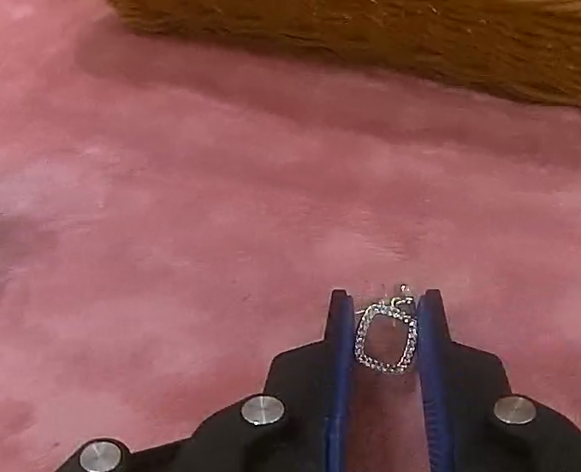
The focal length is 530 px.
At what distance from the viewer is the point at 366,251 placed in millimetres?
146

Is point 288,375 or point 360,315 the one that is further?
point 360,315

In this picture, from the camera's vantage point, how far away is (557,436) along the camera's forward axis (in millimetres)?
70

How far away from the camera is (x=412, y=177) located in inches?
6.32

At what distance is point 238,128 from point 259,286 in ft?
0.21

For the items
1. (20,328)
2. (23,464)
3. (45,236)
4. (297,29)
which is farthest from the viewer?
(297,29)

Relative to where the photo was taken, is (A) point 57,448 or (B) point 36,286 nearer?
(A) point 57,448

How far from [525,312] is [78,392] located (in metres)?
0.12

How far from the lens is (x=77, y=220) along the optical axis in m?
0.17

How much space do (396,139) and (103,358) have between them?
0.376 feet

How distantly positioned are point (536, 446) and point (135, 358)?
0.10m

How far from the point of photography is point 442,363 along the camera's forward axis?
0.09 meters

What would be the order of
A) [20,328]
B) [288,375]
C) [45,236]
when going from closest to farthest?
[288,375] < [20,328] < [45,236]

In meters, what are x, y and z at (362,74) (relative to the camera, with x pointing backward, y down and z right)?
(-0.194, -0.062, 0.027)

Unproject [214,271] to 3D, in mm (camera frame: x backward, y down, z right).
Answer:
(-147, 10, -21)

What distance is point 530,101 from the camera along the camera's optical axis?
0.18 meters

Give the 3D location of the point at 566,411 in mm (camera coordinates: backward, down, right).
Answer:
(-110, 44, 64)

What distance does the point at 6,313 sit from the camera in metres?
0.14

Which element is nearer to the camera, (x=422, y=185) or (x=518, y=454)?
(x=518, y=454)

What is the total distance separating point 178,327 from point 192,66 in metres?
0.12

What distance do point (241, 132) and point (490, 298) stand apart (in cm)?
10.1

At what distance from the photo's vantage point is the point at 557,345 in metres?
0.12

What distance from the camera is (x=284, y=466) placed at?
7.5cm
